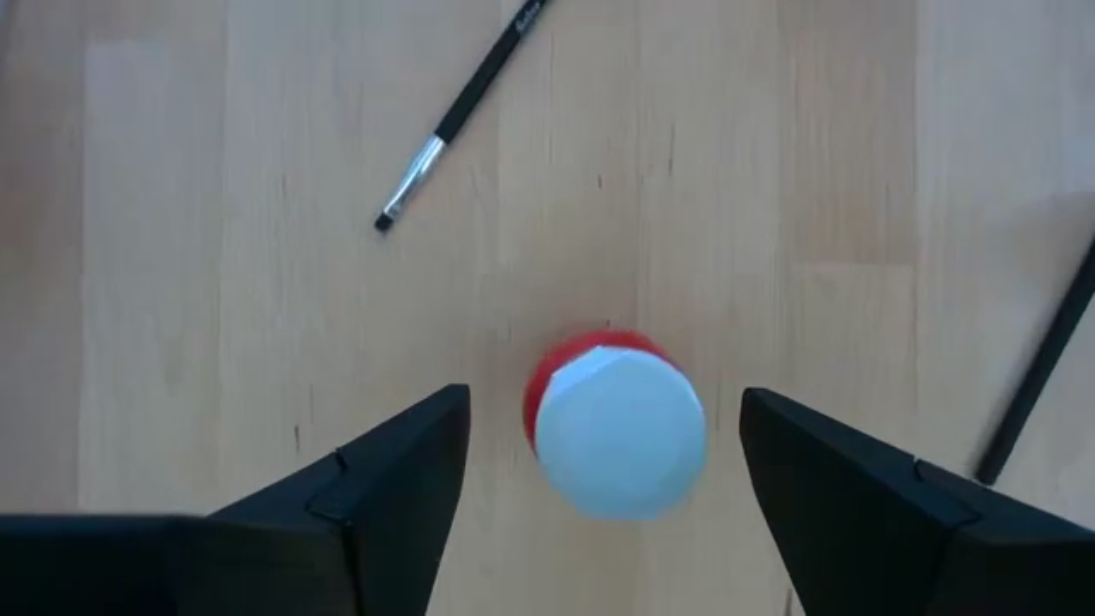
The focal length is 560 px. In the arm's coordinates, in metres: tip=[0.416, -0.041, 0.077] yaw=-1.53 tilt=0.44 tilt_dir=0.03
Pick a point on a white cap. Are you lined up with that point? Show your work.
White cap: at (621, 426)
Where the gripper would land: (603, 409)
Gap right in the image ≈ 0.001 m
Gap up in the image ≈ -0.001 m
Image right, in the arm's axes = (cos(yaw), sin(yaw)) = (cos(-1.53), sin(-1.53)) = (0.041, -0.999)
Image up, in the arm's axes = (-sin(yaw), cos(yaw)) = (0.999, 0.041)
Move = gap right * image right + gap up * image up = 0.001 * (0.041, -0.999) + (-0.001) * (0.999, 0.041) = (-0.001, -0.001) m
Goal = tip + move = (0.416, -0.041) + (-0.001, -0.001) = (0.415, -0.042) m
Distance to move = sqrt((-0.001)^2 + (-0.001)^2) = 0.001 m
Lined up (within 0.02 m)? 0.001 < 0.02, so yes
